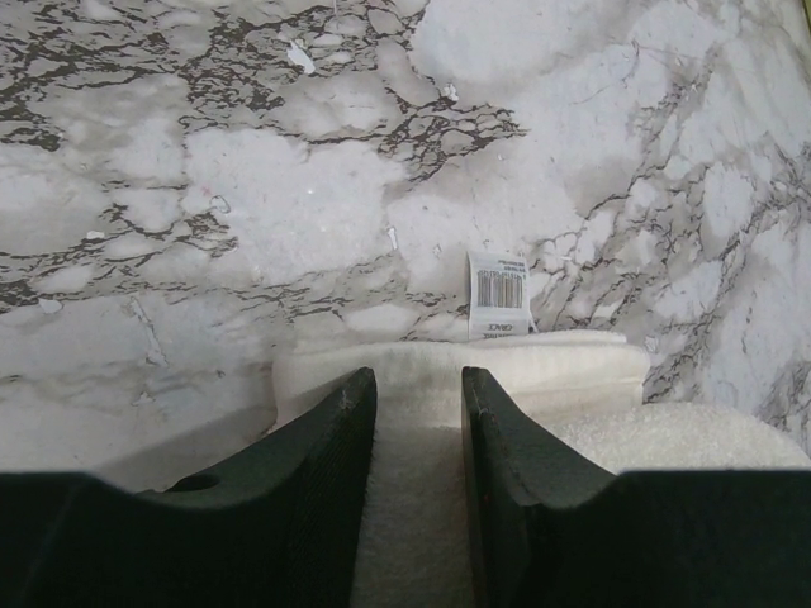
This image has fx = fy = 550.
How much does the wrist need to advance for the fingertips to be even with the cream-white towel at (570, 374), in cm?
2.3
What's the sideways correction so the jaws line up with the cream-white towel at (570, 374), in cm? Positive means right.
5.2
